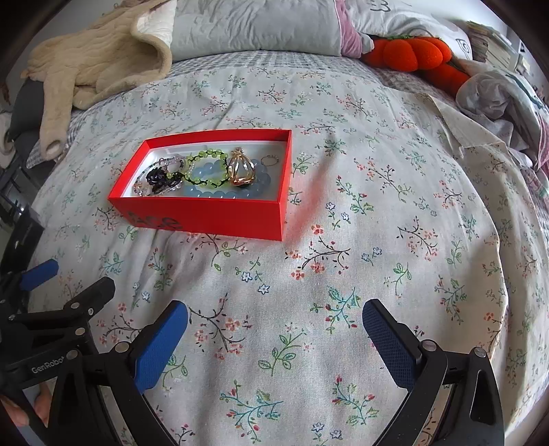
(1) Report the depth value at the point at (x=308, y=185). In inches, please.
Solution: 8.9in
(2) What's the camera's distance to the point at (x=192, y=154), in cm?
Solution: 20.9cm
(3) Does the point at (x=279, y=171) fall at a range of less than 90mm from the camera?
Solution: Nope
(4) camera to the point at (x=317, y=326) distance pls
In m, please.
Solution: 0.159m
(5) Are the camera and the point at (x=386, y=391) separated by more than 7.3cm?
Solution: Yep
